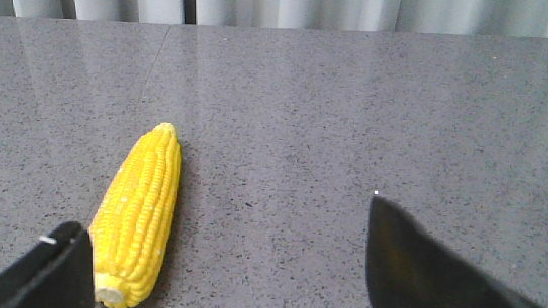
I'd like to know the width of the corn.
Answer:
~1.9 inches
